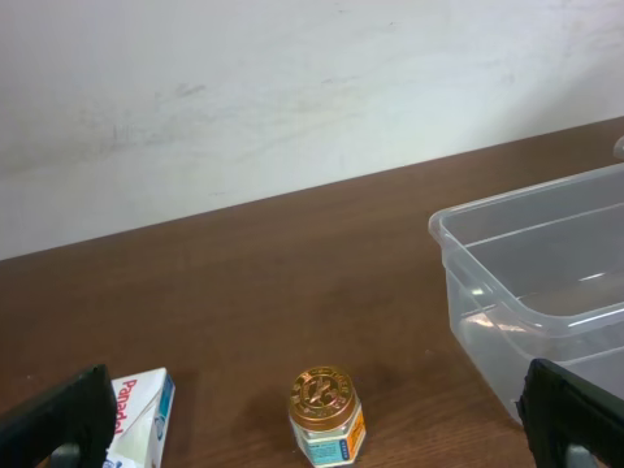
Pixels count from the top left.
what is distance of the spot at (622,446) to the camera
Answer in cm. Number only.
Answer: 6.3
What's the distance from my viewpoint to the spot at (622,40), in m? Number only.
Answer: 0.611
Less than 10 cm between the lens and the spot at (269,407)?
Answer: no
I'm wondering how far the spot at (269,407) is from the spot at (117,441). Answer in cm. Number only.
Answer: 9.9
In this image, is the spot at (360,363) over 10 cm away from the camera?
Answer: yes
